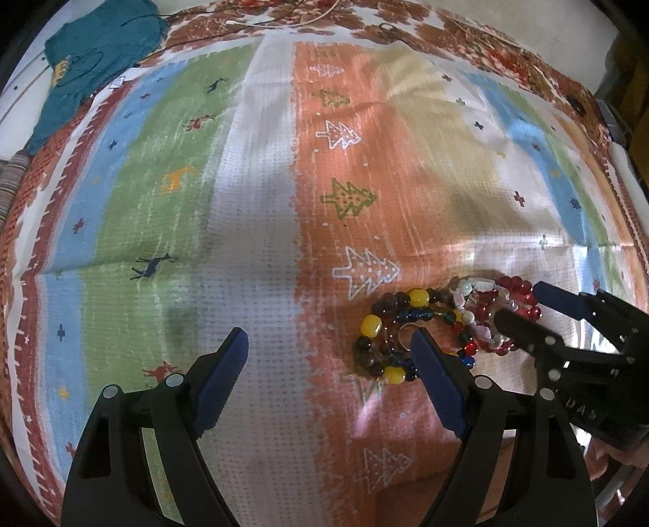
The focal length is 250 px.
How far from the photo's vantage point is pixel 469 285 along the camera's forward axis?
0.519 feet

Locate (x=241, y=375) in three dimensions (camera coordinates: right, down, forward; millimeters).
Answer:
(-51, 63, 130)

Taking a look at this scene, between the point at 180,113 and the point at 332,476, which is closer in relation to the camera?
the point at 332,476

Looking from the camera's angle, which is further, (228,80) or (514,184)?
(228,80)

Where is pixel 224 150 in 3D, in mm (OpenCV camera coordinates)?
(-91, -102, 186)

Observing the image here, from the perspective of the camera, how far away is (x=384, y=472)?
0.386ft

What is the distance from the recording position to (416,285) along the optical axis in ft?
0.53

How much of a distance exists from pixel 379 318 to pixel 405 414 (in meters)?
0.07

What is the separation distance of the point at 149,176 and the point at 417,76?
0.35 meters

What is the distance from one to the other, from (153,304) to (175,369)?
4.5cm

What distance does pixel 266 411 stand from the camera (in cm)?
12.3

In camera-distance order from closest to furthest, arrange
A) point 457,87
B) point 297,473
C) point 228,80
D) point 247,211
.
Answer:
point 297,473, point 247,211, point 228,80, point 457,87

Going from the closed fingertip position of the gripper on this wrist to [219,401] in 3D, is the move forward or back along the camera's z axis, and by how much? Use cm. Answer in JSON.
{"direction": "back", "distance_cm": 5.4}

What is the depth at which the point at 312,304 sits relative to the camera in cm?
14.9

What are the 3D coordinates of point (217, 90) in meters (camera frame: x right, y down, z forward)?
(-0.133, -0.211, 0.220)

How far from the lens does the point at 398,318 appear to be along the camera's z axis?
0.15m

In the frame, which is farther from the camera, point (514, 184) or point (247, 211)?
point (514, 184)

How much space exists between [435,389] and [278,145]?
205 millimetres

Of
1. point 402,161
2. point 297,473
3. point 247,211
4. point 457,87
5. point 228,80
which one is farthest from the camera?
point 457,87

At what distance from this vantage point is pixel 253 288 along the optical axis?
0.468 ft

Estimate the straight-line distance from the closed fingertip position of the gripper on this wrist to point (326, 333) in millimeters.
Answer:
16

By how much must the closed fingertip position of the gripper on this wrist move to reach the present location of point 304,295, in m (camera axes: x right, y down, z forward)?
(-0.015, -0.018, 0.017)

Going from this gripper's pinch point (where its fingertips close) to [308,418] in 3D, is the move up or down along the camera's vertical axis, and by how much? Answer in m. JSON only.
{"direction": "down", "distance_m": 0.052}

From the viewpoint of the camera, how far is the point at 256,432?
11.7 cm

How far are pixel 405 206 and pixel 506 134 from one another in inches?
9.61

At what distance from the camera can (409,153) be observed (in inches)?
8.02

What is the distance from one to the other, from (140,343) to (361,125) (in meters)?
0.26
